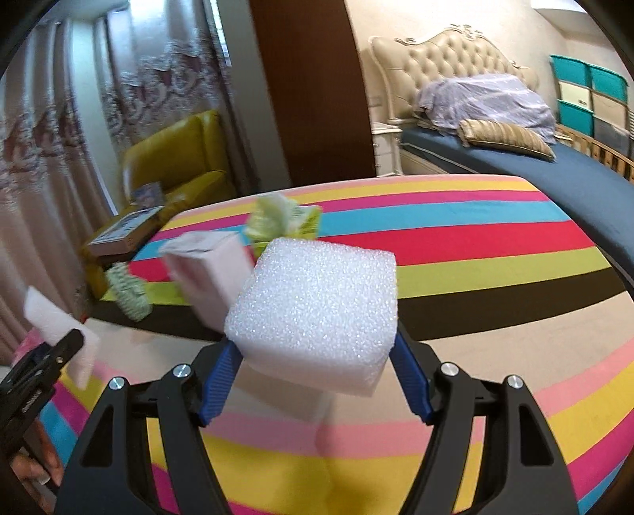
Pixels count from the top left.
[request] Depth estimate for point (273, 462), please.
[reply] Point (273, 462) is at a depth of 11.1 cm.
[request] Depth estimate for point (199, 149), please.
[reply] Point (199, 149) is at a depth of 125.5 cm.
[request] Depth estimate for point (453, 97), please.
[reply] Point (453, 97) is at a depth of 110.2 cm.
